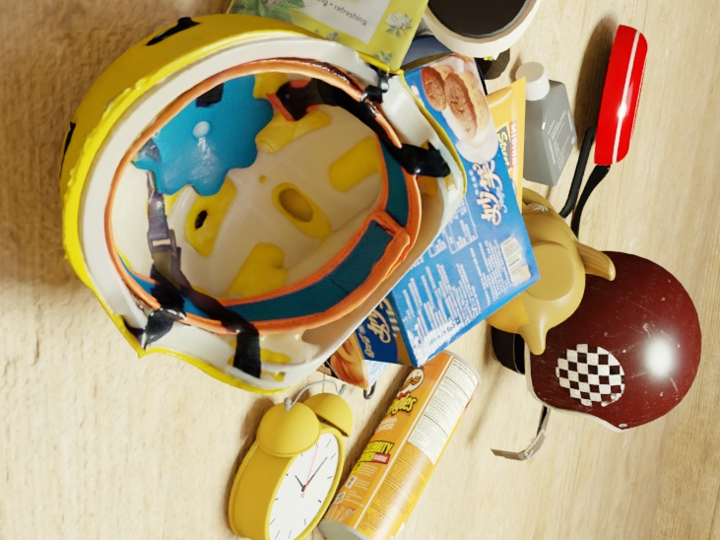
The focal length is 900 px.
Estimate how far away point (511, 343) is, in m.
1.239
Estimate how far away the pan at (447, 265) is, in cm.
82.7
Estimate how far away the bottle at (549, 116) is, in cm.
111.8
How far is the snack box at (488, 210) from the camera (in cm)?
70.7
